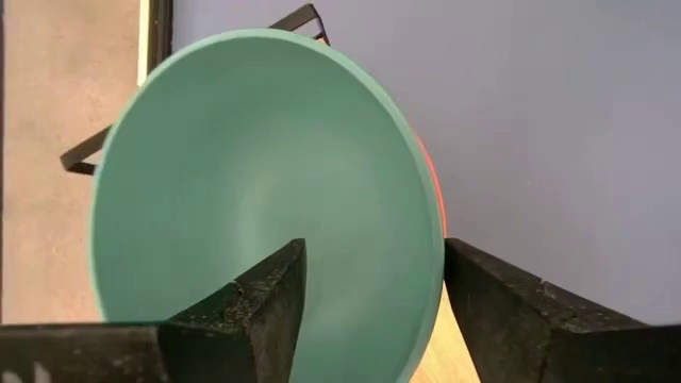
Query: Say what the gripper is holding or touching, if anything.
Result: The gripper has its jaws on either side of the rim of a green bowl.
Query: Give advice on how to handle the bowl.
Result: Grip it firmly by the rim and keep it level while lifting it.
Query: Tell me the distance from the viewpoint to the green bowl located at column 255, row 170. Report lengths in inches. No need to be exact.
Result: About 7 inches
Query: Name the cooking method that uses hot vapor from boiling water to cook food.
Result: Steaming
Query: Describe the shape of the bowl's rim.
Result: Round
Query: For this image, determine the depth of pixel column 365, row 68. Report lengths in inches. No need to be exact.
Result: About 16 inches
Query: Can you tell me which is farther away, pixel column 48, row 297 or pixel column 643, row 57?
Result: Pixel column 48, row 297
